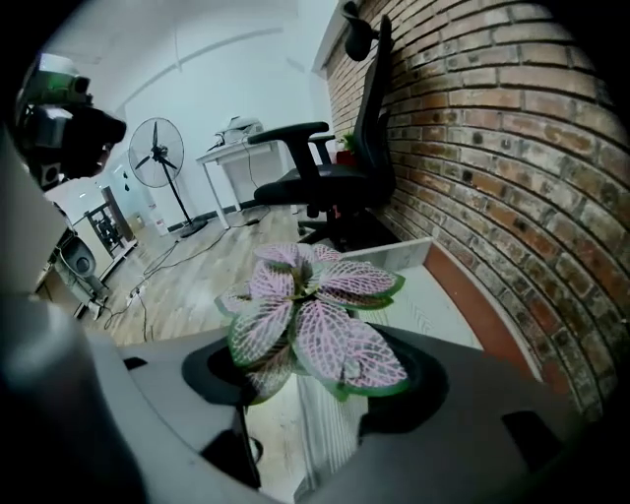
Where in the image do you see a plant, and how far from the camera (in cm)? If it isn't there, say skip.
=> [310, 320], 8.1 centimetres
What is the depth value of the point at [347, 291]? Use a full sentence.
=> Relative to the camera, the point at [347, 291] sits at a depth of 8.9 centimetres.
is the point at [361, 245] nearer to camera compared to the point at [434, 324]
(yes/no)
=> No
